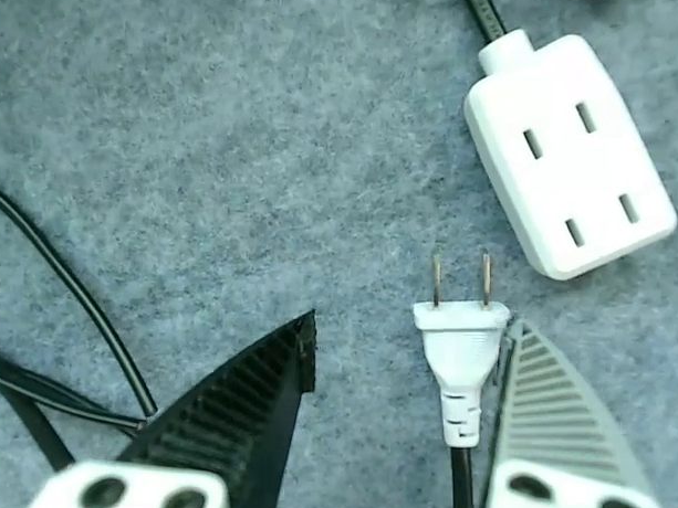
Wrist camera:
The camera is separated from the socket block @ x=567, y=152 by 0.110 meters.
The estimated depth of the plug @ x=461, y=345 from the camera is 0.128 meters.
Relative to the camera, the spot at x=632, y=105 sits at a depth of 0.126 meters.
A straight line from the socket block @ x=567, y=152 to the plug @ x=461, y=345 would be 0.052 meters long.
